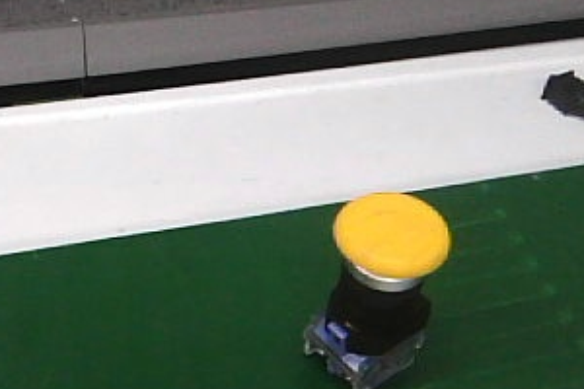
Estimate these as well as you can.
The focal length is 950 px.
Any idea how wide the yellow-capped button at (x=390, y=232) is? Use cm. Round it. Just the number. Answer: 4
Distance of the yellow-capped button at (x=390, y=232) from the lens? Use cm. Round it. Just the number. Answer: 32
